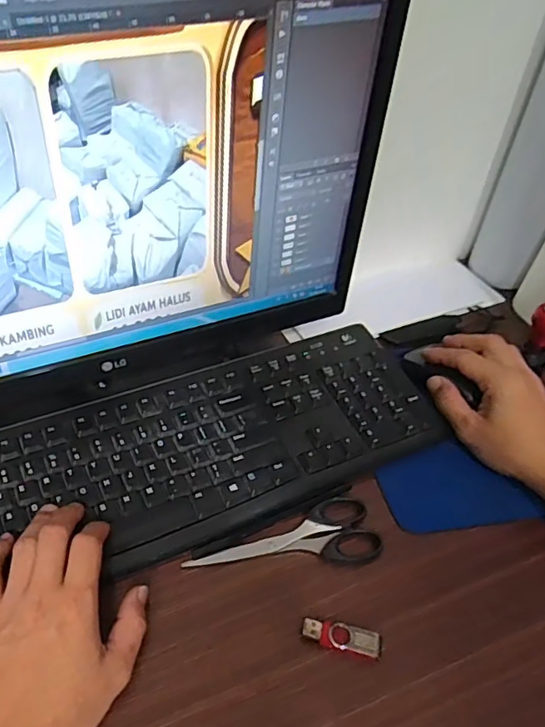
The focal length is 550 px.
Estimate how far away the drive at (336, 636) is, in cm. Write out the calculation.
Endpoints: (301, 627), (382, 647)
Actual span ≈ 5.7 cm
Span in pixels = √((382 - 301)² + (647 - 627)²) = 83 px
Depth = focal length · actual span / span in pixels = 550 · 5.7 / 83 = 37.8 cm
